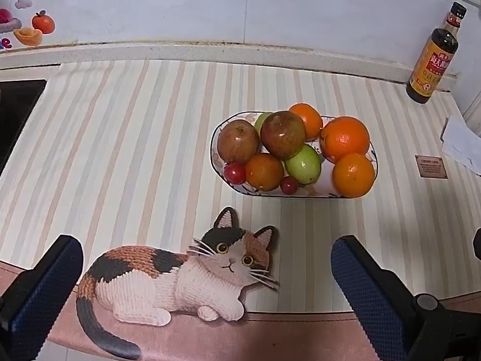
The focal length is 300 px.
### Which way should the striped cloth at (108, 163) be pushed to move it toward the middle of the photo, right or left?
right

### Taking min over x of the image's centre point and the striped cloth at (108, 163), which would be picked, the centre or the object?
the object

